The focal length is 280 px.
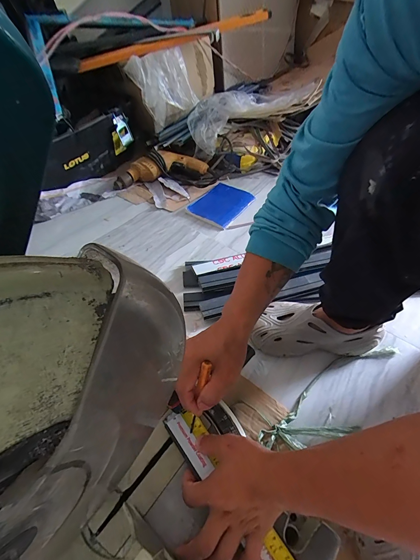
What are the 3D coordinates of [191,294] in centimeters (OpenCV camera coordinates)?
(-4.2, 3.3, 64.2)

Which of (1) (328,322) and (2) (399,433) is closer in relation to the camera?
(2) (399,433)

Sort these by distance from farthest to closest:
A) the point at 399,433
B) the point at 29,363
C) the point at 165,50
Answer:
the point at 165,50 > the point at 399,433 > the point at 29,363

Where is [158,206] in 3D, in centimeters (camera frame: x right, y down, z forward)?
(-16.7, -23.8, 90.1)

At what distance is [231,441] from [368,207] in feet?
0.956

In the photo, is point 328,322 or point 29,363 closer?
point 29,363

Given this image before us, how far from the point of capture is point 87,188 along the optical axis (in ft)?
3.089

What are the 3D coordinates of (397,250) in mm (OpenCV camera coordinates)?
(192, -30, 285)

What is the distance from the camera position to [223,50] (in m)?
1.137

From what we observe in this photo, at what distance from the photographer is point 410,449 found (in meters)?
0.177

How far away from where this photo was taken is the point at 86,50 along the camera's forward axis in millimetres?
932

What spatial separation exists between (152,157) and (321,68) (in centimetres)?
98.7

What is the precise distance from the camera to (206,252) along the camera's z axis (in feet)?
2.503

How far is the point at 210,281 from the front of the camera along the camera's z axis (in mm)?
635

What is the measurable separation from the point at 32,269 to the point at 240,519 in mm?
339

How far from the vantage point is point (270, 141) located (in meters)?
1.092

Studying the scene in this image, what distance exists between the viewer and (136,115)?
1.017m

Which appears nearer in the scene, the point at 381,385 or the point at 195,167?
the point at 381,385

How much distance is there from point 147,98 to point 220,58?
435mm

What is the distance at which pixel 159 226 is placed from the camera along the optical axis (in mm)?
832

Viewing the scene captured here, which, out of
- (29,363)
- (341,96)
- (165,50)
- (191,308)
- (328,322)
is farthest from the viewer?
(165,50)

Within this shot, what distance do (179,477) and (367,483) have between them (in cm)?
26.3

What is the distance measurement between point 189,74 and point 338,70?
984 millimetres
